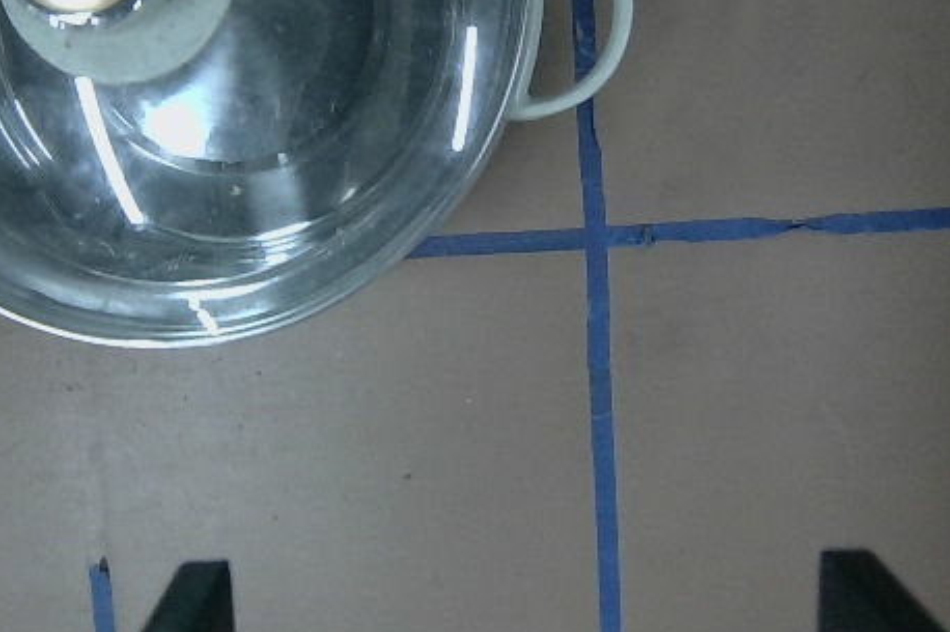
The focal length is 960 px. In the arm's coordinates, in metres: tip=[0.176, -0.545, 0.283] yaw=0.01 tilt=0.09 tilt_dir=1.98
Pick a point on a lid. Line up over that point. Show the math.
Lid: pixel (299, 21)
Spot straight below the gripper: (500, 336)
Error right in the image ≈ -0.079 m
Error up in the image ≈ 0.138 m
Image right, in the arm's axes = (cos(yaw), sin(yaw)) = (cos(0.01), sin(0.01)) = (1.000, 0.010)
Image up, in the arm's axes = (-sin(yaw), cos(yaw)) = (-0.010, 1.000)
Move = error right × image right + error up × image up = -0.079 × (1.000, 0.010) + 0.138 × (-0.010, 1.000) = (-0.080, 0.137) m
Goal = tip + move = (0.176, -0.545) + (-0.080, 0.137) = (0.096, -0.408) m
Length of the move = √((-0.080)² + 0.137²) = 0.159 m
Lined up to begin with (within 0.02 m)? 0.159 ≥ 0.02, so no
